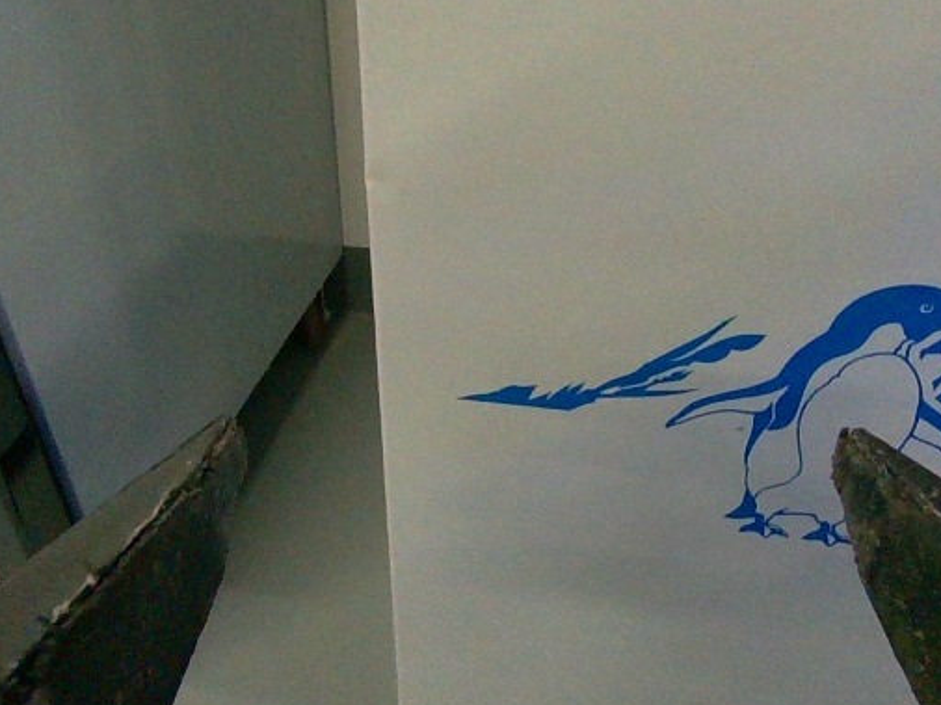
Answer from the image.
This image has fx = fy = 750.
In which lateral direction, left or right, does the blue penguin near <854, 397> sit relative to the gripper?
From what I can see, right.
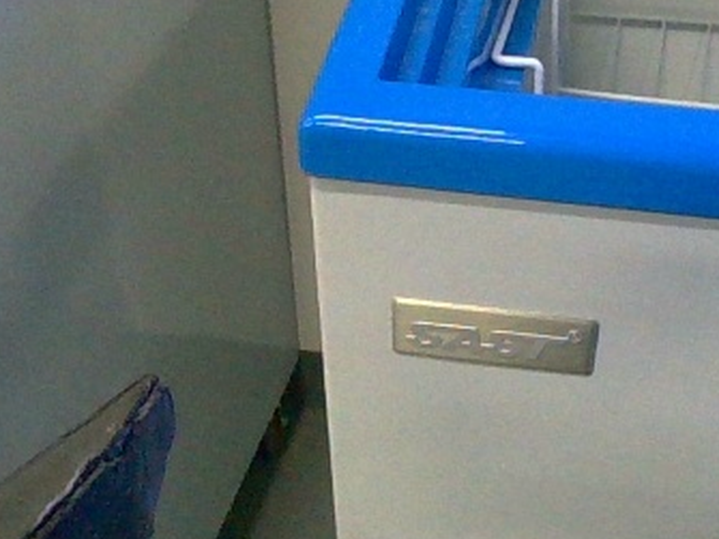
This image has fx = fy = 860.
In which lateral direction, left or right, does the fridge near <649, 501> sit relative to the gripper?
From what I can see, right.
